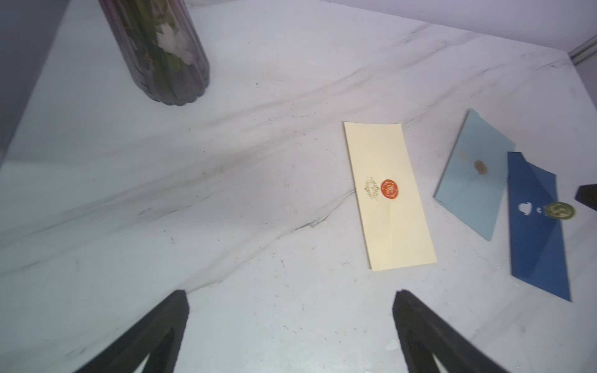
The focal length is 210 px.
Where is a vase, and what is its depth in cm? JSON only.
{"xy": [152, 27], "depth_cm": 21.8}
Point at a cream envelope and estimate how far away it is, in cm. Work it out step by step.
Pixel: (399, 242)
Edges: (374, 124), (404, 266)
Apparent size = sqrt((404 - 374)^2 + (266 - 124)^2) = 145 px
True size ≈ 21.9 cm
Depth = focal length * true size / apparent size = 210 * 21.9 / 145 = 31.7 cm
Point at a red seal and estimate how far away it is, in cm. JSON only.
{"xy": [388, 188], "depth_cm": 33.4}
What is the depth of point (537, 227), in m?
0.34
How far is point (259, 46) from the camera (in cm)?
37.4
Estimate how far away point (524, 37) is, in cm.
54.0
